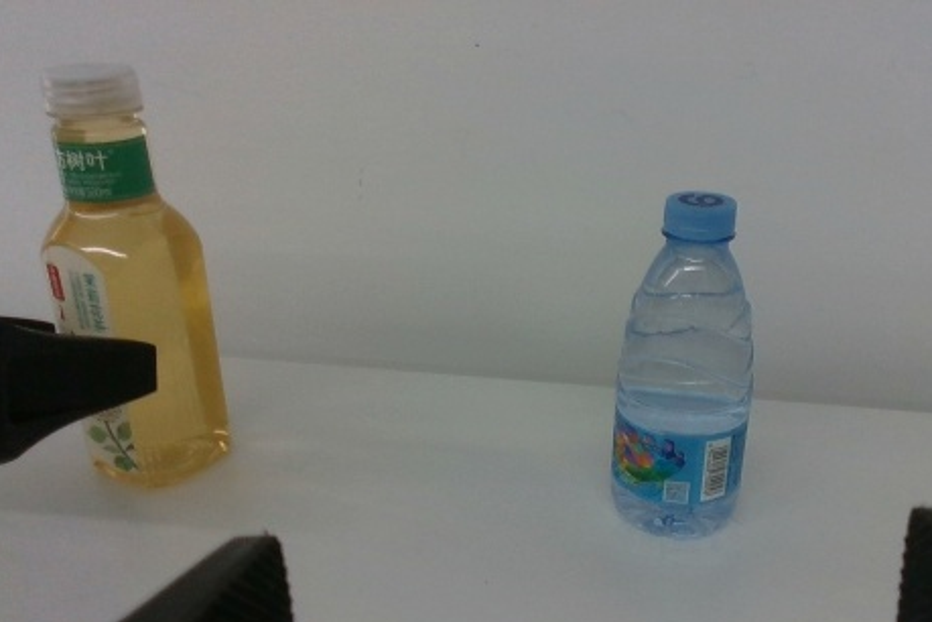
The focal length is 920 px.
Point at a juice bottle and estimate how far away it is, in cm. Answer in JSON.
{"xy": [128, 305], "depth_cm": 44.4}
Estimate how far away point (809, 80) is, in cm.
57.7
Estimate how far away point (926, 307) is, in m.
0.64
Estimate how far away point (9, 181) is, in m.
0.66
